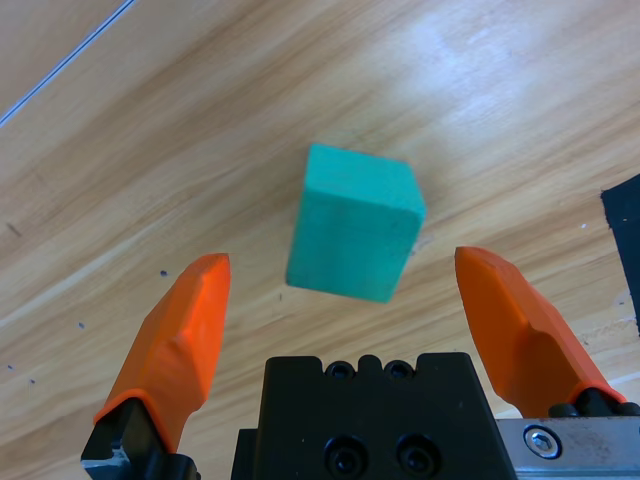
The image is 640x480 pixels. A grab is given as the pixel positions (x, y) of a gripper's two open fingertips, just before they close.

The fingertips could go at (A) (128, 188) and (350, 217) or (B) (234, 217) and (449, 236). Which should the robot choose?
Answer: B

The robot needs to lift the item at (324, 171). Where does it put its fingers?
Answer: [[276, 270], [460, 155]]

